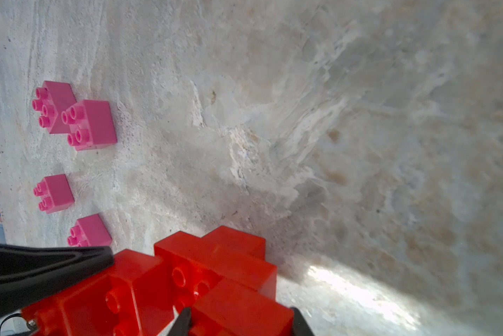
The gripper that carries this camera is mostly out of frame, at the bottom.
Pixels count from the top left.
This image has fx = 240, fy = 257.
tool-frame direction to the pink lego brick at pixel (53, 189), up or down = down
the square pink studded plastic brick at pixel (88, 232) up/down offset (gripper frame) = down by 4.8 cm
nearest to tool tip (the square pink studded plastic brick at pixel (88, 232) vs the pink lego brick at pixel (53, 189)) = square pink studded plastic brick
